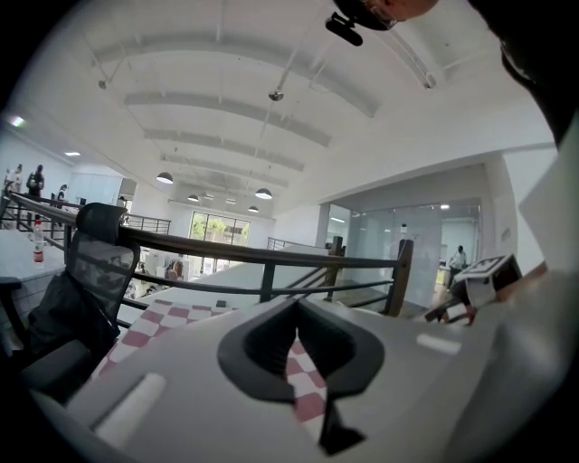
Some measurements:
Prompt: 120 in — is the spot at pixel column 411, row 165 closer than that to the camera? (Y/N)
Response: Y

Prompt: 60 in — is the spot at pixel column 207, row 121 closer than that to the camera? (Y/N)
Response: N

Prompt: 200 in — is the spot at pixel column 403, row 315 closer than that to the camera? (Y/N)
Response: Y

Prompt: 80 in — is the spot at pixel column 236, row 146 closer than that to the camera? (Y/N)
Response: N

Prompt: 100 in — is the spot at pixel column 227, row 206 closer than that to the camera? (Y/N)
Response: N

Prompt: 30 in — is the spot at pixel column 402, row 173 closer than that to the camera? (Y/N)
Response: N

